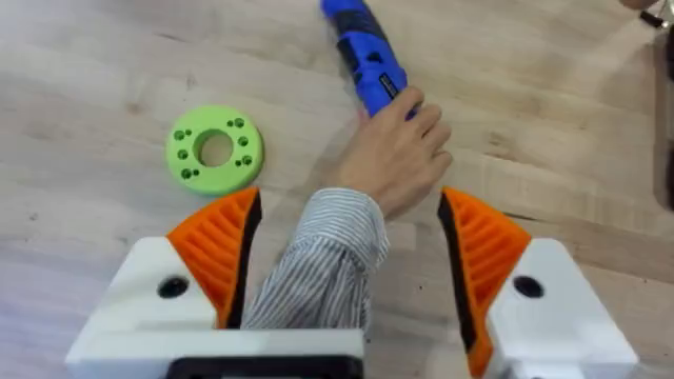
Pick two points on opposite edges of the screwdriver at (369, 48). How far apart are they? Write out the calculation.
Actual span ≈ 4.2 cm
Edge pixels: (344, 59), (387, 41)
Span in pixels = √((387 - 344)² + (59 - 41)²) = 47 px
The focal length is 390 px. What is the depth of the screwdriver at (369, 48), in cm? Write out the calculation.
Distance from the camera = focal length × actual span / span in pixels = 390 × 4.2 / 47 = 34.9 cm
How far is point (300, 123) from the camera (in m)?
0.398
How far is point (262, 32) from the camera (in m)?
0.379
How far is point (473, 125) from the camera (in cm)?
41.2
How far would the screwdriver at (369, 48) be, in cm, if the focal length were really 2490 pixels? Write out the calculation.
Distance from the camera = focal length × actual span / span in pixels = 2490 × 4.2 / 47 = 222.5 cm
